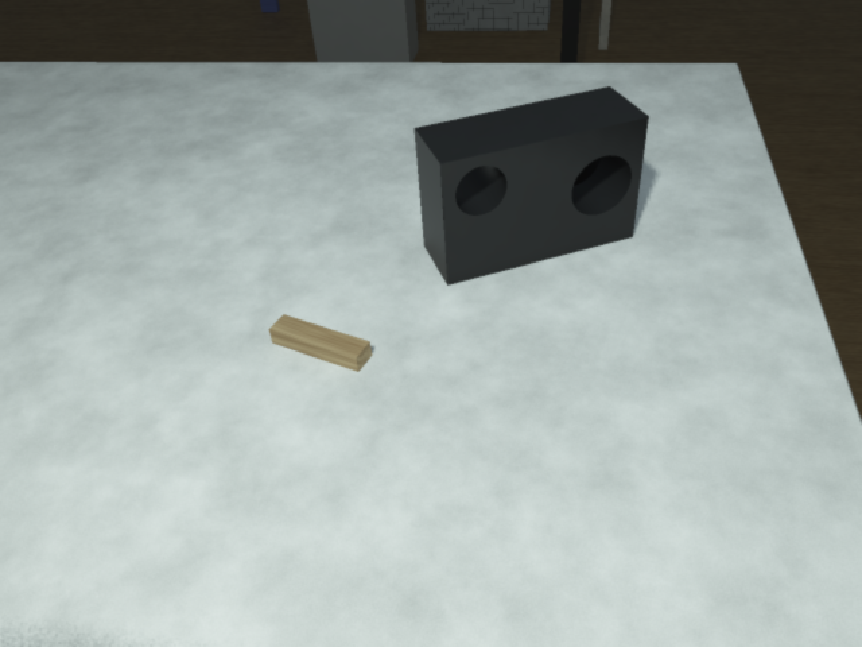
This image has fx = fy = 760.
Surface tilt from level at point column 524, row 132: 0 deg
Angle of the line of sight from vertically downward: 49 deg
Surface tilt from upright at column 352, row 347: 90 deg
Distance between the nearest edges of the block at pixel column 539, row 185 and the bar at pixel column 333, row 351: 9.9 centimetres
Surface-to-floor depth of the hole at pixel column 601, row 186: 4.9 centimetres
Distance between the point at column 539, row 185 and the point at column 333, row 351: 20.6 centimetres
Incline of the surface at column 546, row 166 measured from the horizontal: 90 deg
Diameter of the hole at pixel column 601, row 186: 5.4 centimetres
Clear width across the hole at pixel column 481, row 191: 4.2 centimetres
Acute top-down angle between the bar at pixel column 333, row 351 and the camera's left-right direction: 28 deg
